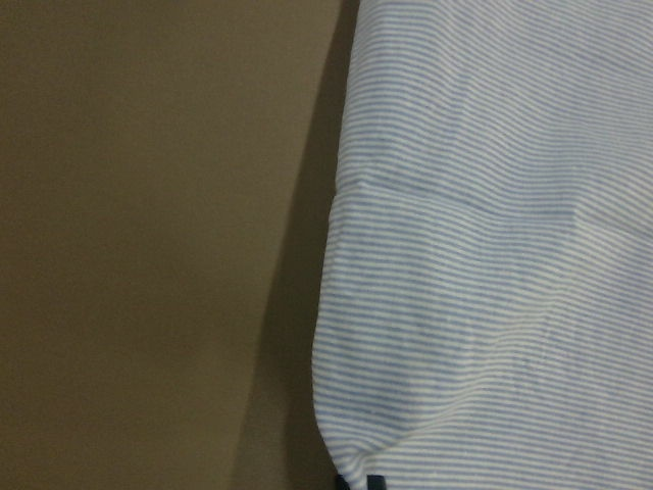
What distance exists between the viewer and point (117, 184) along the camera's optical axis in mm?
171

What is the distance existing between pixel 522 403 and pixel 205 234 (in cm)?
13.3

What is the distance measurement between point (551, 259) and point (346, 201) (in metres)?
0.081

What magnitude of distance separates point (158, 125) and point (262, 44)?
5.1 centimetres

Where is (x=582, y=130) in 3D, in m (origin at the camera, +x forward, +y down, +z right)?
(0.197, -0.049, 0.106)

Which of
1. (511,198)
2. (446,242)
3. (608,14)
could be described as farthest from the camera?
(608,14)

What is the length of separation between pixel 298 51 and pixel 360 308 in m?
0.105

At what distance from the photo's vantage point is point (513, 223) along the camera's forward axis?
0.178m

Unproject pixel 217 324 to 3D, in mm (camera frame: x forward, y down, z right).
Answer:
(175, 28, -40)

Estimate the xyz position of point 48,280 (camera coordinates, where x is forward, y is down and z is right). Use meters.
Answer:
(0.165, 0.011, -0.097)

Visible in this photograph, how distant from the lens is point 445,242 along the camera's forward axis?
16.1cm

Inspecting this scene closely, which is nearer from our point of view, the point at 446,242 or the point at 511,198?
the point at 446,242

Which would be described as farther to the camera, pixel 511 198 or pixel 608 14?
pixel 608 14

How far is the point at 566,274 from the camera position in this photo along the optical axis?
0.180m

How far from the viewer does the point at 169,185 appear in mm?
174

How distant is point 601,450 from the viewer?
0.182 meters

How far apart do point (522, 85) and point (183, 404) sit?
0.182 metres

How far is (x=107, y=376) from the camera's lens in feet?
0.547

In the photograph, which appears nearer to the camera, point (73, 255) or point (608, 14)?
point (73, 255)

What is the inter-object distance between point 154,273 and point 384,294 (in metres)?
0.083

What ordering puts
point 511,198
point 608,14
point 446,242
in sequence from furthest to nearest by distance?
point 608,14 > point 511,198 > point 446,242

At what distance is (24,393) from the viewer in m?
0.161

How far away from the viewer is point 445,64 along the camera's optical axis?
176 millimetres
